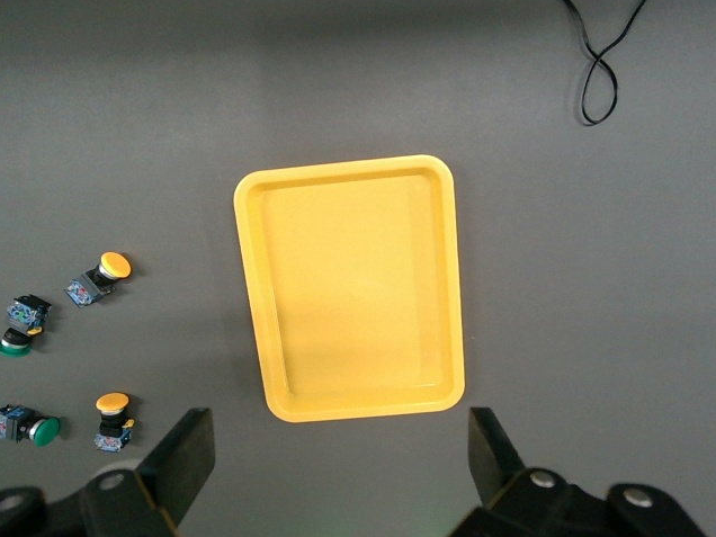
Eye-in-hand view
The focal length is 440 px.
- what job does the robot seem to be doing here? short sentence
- It looks like it's about to sort the small button parts into the tray.
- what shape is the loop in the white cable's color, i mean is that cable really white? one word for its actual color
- Black
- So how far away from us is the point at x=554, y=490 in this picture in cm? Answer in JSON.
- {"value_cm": 9.9}
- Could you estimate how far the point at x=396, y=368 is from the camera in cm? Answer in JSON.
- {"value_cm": 59.4}
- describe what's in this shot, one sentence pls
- An empty yellow tray sits on a grey surface with four small button parts to its left, a black cable at the top right, and black gripper fingers along the bottom edge.
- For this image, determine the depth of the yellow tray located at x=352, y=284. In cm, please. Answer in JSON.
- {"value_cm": 57.1}
